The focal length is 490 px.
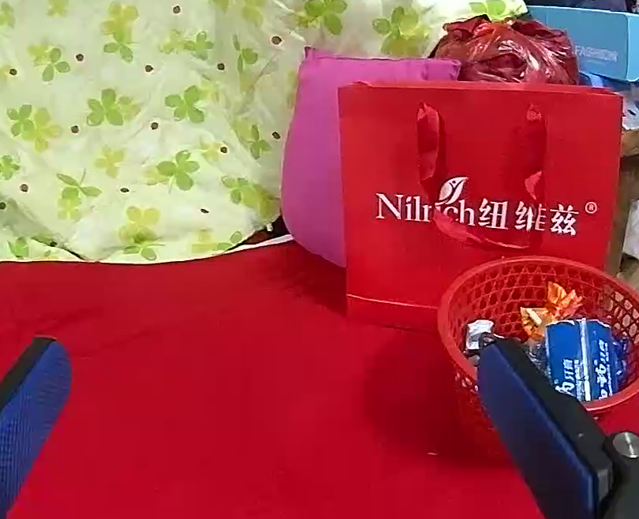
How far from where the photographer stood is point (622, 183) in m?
0.713

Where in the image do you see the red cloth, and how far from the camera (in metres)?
[233,412], 0.574 metres

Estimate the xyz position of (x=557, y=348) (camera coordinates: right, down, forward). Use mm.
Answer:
(223, 87, 410)

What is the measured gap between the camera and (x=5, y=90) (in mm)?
934

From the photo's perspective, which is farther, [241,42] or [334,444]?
[241,42]

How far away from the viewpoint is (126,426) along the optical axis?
559 millimetres

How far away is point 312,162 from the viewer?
2.723 feet

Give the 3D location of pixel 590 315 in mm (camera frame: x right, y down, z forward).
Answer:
(323, 74, 510)

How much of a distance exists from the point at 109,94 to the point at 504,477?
1.116 meters

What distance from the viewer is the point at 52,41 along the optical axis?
954 millimetres

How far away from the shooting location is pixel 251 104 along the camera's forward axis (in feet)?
3.506

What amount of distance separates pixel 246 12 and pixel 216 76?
229mm

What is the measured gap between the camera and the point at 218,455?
0.511 metres

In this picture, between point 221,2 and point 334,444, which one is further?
point 221,2

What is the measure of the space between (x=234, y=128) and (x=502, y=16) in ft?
2.262

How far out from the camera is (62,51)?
97.1 centimetres

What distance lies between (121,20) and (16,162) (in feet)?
1.414

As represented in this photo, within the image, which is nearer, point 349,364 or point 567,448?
point 567,448
